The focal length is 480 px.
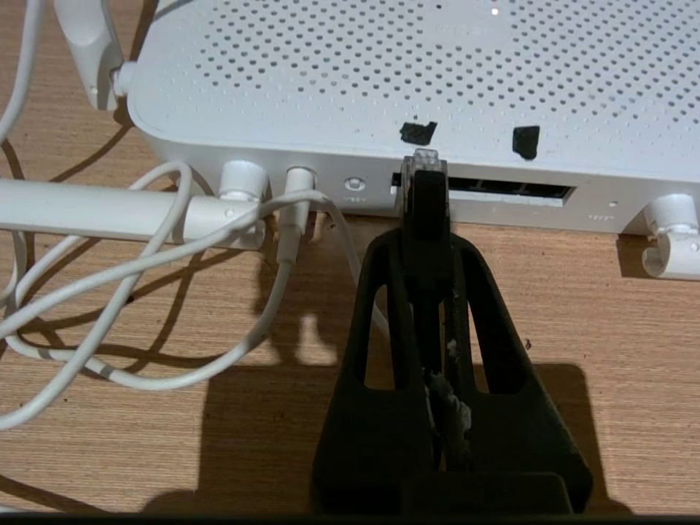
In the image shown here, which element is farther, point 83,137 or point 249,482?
point 83,137

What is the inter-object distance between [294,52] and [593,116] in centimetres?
9.1

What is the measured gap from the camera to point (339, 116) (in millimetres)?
135

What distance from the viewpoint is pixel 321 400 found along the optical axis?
13.7cm

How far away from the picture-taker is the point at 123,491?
0.128 m

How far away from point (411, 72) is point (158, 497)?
0.139m

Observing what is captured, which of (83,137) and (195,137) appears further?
(83,137)

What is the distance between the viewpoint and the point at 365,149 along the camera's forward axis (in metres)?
0.131

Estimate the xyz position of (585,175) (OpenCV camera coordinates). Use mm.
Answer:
(66, -25, 129)

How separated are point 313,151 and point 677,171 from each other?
103 millimetres

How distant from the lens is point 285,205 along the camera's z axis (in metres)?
0.131

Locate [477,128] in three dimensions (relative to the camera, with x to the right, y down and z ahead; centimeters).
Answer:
(3.6, -3.8, 13.2)

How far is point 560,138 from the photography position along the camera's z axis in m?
0.131

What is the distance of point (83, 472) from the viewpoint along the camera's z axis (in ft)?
0.427

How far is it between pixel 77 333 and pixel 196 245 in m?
0.059

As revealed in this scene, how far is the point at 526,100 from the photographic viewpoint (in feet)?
0.445

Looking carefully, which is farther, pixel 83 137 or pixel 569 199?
pixel 83 137

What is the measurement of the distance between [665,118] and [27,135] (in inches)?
8.46

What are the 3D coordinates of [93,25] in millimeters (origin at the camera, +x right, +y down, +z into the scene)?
(-75, -70, 142)

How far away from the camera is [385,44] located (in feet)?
0.473

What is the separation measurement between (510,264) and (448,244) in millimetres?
56
